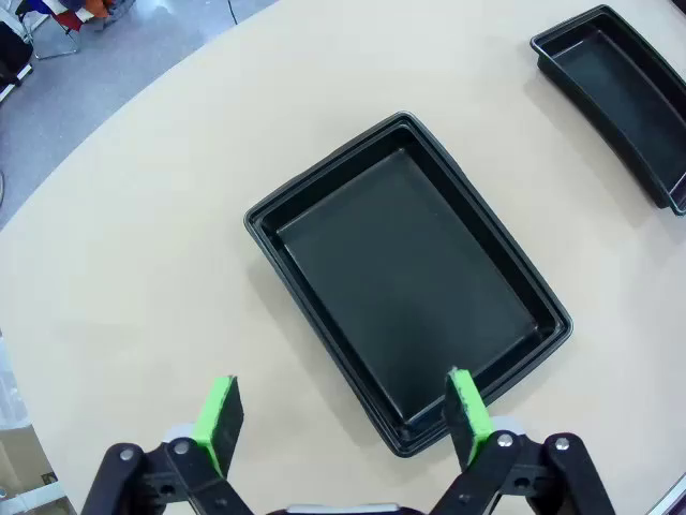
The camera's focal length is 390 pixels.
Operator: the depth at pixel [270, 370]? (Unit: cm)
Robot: Roughly 26.3 cm from the viewpoint.
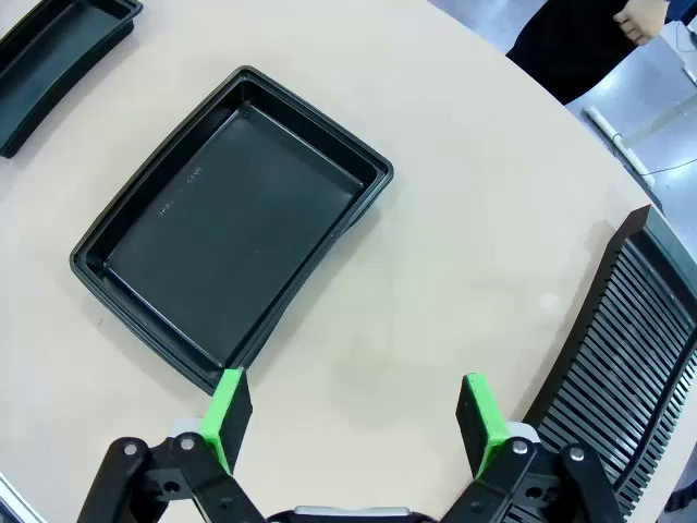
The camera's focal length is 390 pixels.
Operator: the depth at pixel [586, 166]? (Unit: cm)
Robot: Roughly 32.2 cm from the viewpoint.
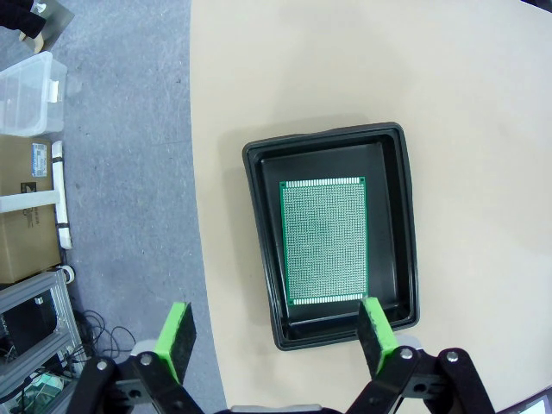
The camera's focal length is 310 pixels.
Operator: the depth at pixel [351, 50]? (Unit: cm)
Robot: Roughly 26.7 cm from the viewpoint.
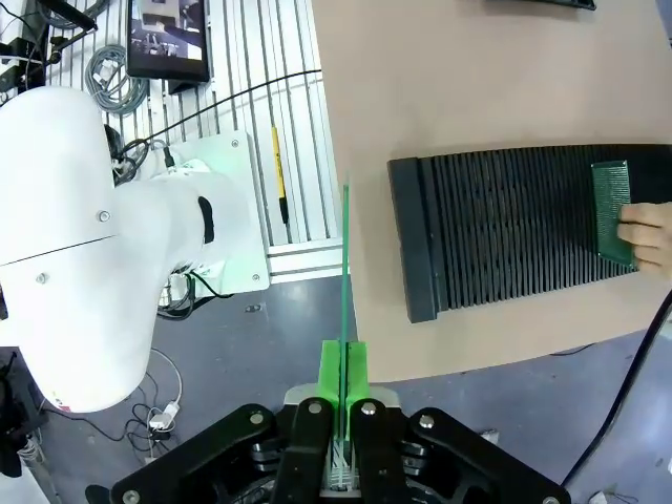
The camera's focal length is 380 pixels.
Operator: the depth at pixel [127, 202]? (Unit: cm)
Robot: Roughly 29.0 cm from the viewpoint.
